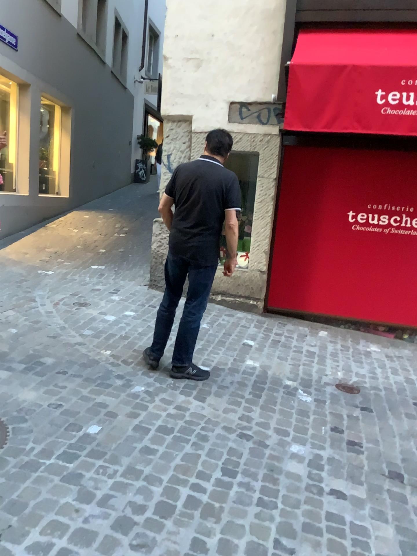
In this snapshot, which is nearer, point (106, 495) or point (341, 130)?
point (106, 495)

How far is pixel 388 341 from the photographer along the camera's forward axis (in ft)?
15.8

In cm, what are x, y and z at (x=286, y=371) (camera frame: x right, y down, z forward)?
(62, 78, 362)

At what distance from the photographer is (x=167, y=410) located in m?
2.73

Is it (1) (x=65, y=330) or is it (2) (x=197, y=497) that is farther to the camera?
(1) (x=65, y=330)

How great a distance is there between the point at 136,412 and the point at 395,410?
1.79m

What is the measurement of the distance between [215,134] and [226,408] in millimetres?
1740

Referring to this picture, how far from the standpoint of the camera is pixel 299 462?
7.85 ft

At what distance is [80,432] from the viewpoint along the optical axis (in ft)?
7.68

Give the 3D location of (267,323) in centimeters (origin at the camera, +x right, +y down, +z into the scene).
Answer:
(62, 54, 479)

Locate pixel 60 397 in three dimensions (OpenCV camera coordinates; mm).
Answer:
(-853, 729, 2678)

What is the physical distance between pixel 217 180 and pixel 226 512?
1.87 m

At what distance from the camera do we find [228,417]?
9.08ft

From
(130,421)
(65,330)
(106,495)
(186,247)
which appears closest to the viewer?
(106,495)

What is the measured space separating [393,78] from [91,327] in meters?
3.29

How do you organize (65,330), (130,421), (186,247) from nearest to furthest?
(130,421) → (186,247) → (65,330)

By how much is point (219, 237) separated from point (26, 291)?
2.62 m

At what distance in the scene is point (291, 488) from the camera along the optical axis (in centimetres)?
216

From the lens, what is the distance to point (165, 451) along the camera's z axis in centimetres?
229

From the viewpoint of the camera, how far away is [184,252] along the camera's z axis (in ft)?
10.1

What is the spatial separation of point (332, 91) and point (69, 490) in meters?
3.58

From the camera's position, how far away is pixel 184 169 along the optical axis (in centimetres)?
298
